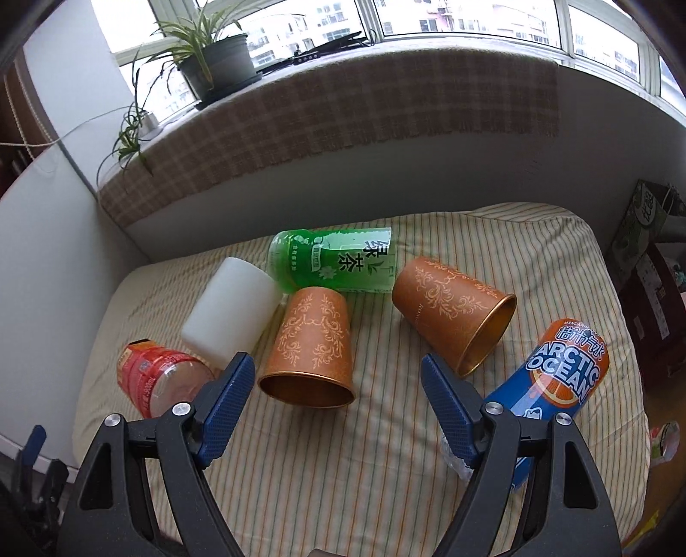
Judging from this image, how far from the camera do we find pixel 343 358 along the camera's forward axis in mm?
178

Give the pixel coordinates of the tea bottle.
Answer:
(332, 259)

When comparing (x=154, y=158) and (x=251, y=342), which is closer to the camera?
(x=251, y=342)

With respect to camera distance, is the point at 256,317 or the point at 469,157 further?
the point at 469,157

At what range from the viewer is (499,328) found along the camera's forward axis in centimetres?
18.1

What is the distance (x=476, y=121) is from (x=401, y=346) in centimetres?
31.5

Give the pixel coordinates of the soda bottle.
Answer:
[558,377]

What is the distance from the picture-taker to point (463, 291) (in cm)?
16.1

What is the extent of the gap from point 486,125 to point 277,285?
348 millimetres

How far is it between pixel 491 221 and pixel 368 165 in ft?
0.64

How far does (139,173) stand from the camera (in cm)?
37.4

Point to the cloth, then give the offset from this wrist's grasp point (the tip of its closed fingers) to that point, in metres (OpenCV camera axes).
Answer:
(343,471), offset (0.003, 0.107, 0.037)

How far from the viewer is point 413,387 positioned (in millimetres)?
194

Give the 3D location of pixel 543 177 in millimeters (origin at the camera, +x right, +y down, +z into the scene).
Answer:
(342, -180, 312)

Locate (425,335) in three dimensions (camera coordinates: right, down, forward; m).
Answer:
(0.063, 0.037, 0.183)

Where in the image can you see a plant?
(217, 60)

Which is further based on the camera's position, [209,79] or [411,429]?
[209,79]

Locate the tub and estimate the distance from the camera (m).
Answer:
(232, 311), 0.215 m

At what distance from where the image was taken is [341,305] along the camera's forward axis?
0.21m

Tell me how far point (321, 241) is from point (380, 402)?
0.480ft

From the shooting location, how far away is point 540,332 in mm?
179

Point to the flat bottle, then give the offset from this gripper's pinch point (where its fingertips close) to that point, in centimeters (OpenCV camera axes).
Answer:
(161, 377), offset (-14.3, 3.8, 4.0)

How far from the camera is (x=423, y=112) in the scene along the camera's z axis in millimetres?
282
